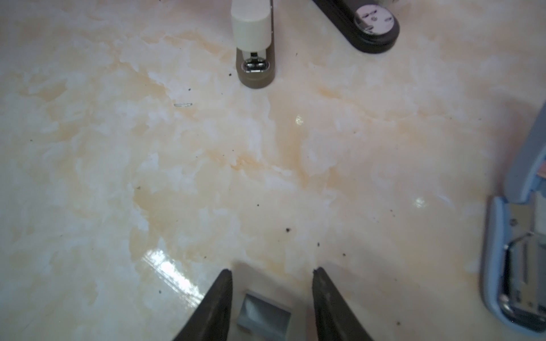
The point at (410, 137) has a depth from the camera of 12 cm.
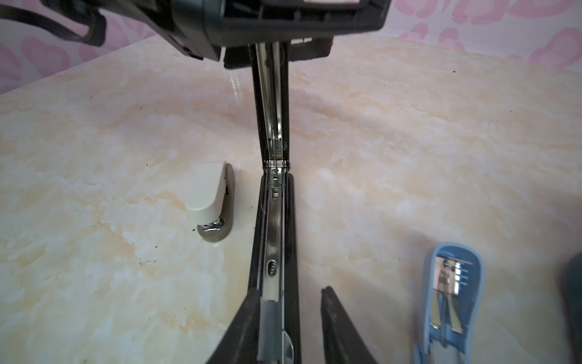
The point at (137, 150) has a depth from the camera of 24 cm.
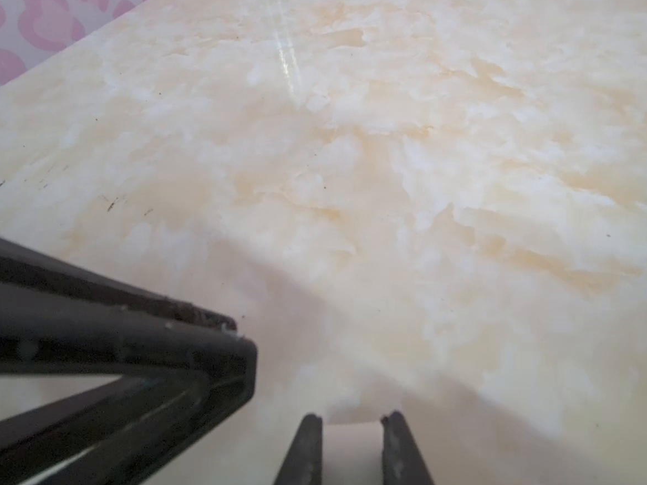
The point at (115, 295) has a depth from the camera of 10 cm.
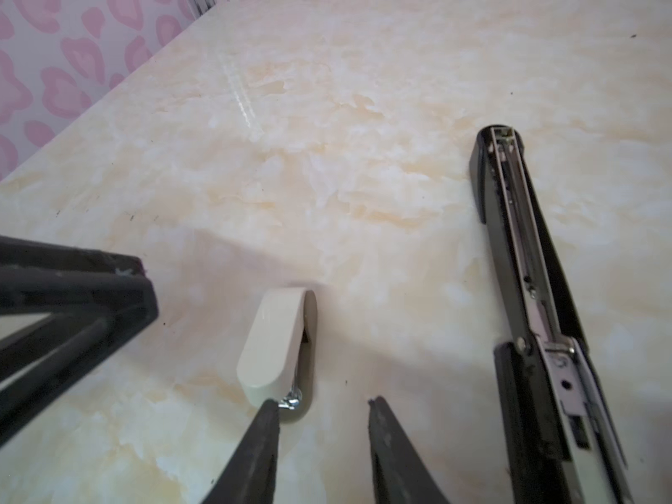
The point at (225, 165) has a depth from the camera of 27 cm.
